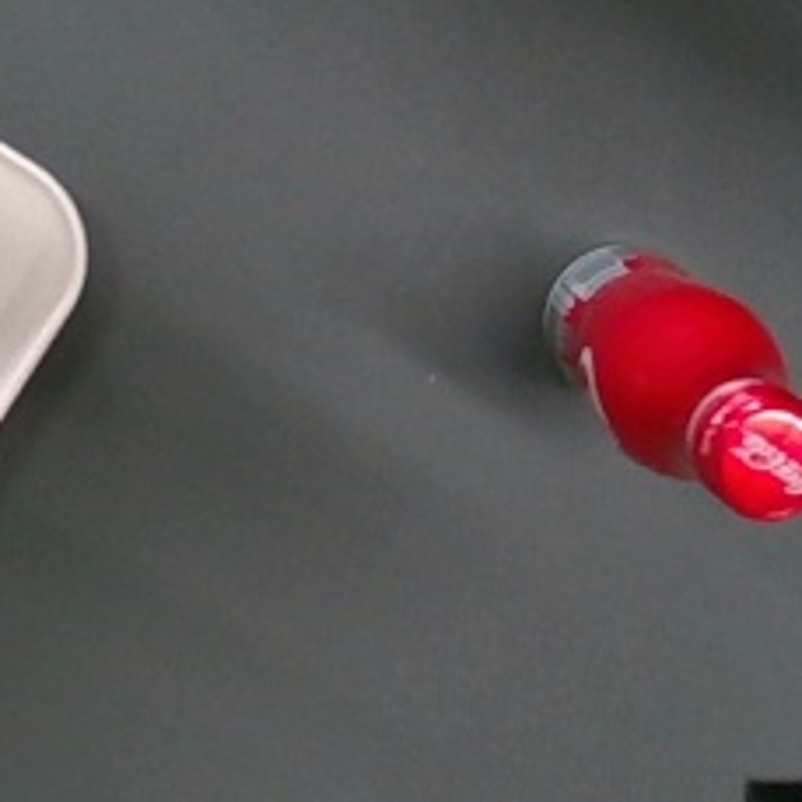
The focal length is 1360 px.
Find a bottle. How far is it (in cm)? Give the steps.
Pixel: (674, 358)
Edge pixels: (626, 450), (757, 319)
Span in pixels = √((757 - 626)² + (450 - 319)²) = 185 px
Physical span ≈ 4.9 cm
Depth = focal length × physical span / span in pixels = 1360 × 4.9 / 185 = 36.0 cm
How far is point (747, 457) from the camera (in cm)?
30.0
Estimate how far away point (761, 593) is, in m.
0.497
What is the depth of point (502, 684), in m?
0.496
